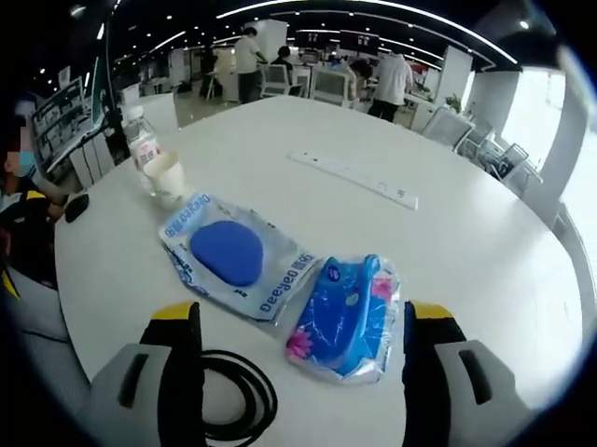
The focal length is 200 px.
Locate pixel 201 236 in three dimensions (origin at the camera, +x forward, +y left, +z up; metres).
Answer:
(0.238, 0.132, -0.022)

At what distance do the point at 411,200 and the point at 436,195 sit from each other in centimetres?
9.8

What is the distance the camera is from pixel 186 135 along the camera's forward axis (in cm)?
50.6

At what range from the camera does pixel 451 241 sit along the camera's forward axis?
283 mm

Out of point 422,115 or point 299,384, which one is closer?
point 299,384

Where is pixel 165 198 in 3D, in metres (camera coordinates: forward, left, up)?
(0.258, 0.215, 0.033)

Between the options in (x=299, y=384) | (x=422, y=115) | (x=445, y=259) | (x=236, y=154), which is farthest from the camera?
(x=422, y=115)

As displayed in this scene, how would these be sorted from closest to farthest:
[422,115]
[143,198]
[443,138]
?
[143,198] < [443,138] < [422,115]

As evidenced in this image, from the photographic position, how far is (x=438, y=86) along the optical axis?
2965mm

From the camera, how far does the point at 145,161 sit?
0.25 m

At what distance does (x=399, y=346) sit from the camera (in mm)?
167

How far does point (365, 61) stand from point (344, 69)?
0.897 ft

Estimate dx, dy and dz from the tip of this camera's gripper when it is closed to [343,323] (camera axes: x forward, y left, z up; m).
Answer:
(0.043, -0.030, -0.046)

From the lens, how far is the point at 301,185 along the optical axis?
0.35 metres

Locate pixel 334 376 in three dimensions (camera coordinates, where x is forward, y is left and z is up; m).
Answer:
(0.130, -0.029, -0.137)

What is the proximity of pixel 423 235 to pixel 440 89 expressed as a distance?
508.6 cm

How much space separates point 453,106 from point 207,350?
11.665 ft

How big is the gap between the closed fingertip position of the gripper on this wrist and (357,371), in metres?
0.08

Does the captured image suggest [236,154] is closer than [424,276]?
No

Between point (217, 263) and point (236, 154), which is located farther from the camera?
point (236, 154)

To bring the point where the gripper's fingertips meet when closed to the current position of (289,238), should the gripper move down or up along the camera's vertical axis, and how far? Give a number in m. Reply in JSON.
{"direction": "up", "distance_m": 0.031}

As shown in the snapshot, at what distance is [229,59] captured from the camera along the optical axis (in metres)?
3.16

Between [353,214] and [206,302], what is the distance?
0.25 meters

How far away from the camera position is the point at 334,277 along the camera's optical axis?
0.711 feet

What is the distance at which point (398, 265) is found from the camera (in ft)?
0.81

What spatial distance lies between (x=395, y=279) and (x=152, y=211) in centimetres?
39.4

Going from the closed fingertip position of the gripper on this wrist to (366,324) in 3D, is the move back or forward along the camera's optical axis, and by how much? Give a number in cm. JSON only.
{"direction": "forward", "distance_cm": 2.8}
